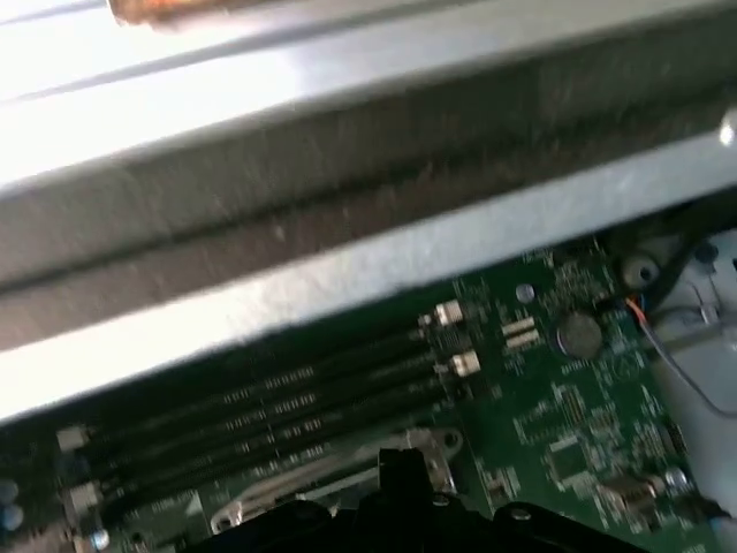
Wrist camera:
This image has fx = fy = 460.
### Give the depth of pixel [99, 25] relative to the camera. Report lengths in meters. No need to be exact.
Maybe 0.21m.

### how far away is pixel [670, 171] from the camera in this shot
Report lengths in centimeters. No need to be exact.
5cm or so.

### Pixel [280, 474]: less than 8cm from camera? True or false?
False

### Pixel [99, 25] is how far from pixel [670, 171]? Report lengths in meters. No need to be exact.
Looks like 0.26m.

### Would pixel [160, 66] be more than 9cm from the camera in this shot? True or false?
True

